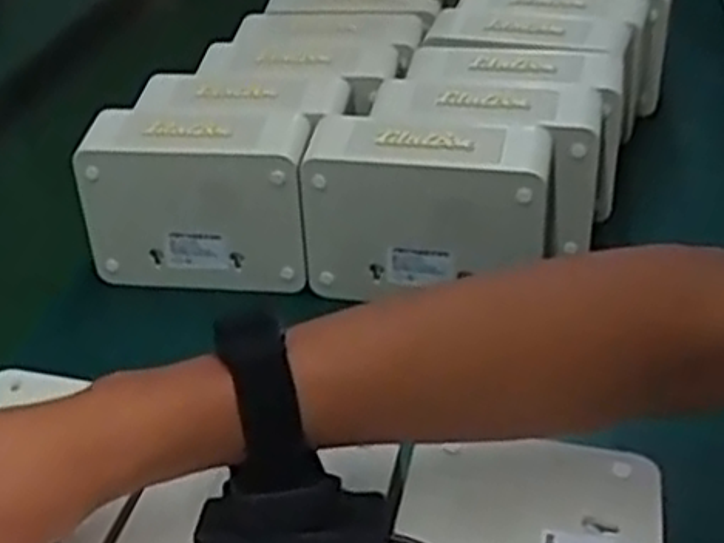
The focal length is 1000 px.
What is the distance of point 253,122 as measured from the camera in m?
0.589

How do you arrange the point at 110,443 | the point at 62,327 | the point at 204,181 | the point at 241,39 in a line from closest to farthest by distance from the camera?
1. the point at 110,443
2. the point at 204,181
3. the point at 241,39
4. the point at 62,327

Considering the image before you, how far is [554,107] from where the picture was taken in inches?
23.46

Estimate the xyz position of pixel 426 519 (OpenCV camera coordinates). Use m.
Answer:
(0.025, 0.096, 0.397)

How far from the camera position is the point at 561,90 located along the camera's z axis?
61.2 cm

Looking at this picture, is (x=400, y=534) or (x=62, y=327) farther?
(x=62, y=327)

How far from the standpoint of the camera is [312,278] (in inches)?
24.00

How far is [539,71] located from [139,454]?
384mm

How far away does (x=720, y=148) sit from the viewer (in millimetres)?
746

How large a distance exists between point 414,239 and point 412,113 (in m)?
0.077

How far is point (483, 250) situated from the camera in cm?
57.8

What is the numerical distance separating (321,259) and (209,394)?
24.6 centimetres

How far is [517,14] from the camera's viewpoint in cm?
70.7

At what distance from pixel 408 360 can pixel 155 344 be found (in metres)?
0.961

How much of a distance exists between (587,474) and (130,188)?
311mm

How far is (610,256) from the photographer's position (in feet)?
1.274

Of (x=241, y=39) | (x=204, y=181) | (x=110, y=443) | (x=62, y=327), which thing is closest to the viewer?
(x=110, y=443)

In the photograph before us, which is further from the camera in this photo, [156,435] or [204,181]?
[204,181]

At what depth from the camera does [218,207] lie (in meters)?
0.591

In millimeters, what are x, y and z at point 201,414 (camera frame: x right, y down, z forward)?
(-58, 51, 360)

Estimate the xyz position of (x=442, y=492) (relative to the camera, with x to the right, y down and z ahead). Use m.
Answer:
(0.032, 0.090, 0.416)

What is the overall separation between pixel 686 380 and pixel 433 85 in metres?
0.301
